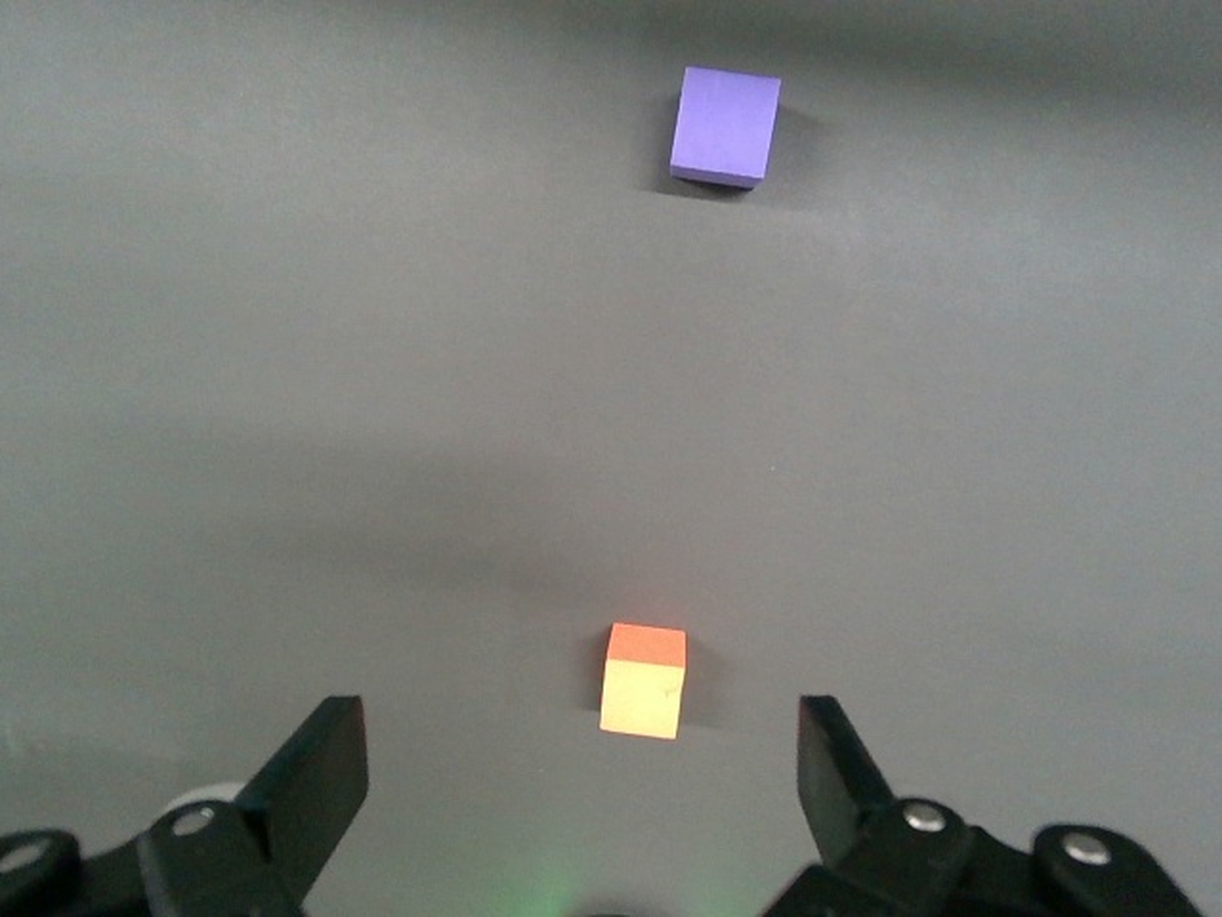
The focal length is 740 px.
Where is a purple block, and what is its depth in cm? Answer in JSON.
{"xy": [728, 109], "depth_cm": 47.0}
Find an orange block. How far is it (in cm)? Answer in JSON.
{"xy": [646, 658], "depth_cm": 57.3}
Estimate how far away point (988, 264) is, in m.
0.53
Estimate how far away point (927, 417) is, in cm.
56.1
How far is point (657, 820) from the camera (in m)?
0.66
